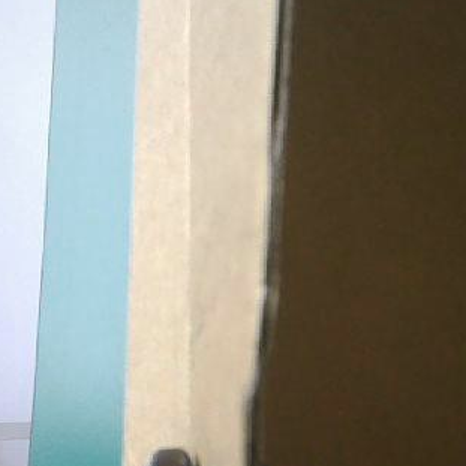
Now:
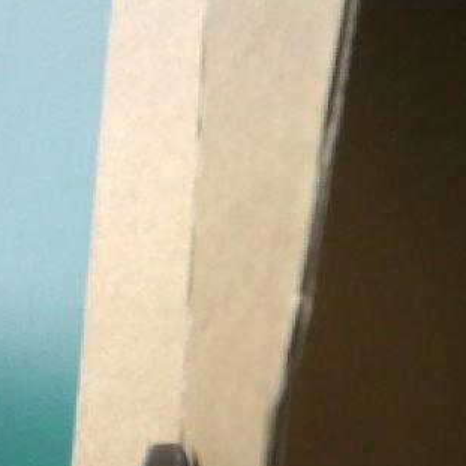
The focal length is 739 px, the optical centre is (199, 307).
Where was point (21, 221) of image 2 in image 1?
[99, 305]
